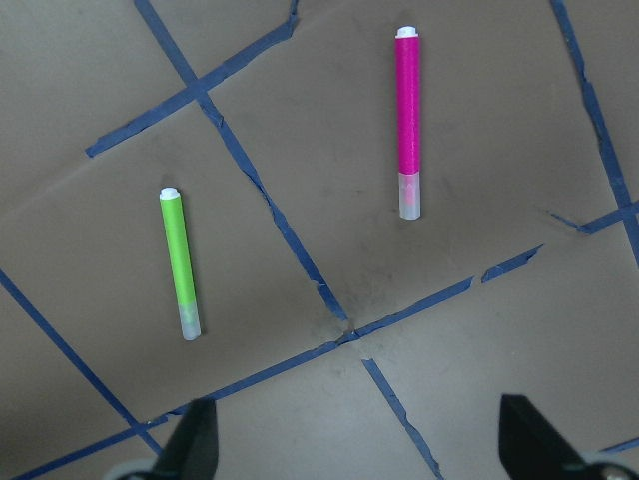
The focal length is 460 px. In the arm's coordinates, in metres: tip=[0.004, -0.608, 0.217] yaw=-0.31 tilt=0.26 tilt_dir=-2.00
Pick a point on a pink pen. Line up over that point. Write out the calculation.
Pink pen: pixel (406, 40)
Going straight down, the gripper lands at: (345, 219)
Gap right in the image ≈ 0.040 m
Gap up in the image ≈ 0.128 m
Image right, in the arm's axes = (cos(yaw), sin(yaw)) = (cos(-0.31), sin(-0.31)) = (0.952, -0.305)
Image up, in the arm's axes = (-sin(yaw), cos(yaw)) = (0.305, 0.952)
Move = gap right · image right + gap up · image up = 0.040 · (0.952, -0.305) + 0.128 · (0.305, 0.952) = (0.077, 0.110) m
Target = tip + move = (0.004, -0.608) + (0.077, 0.110) = (0.081, -0.498) m
Length of the move = √(0.077² + 0.110²) = 0.134 m
Lined up before moving (within 0.02 m)? 0.134 ≥ 0.02, so no
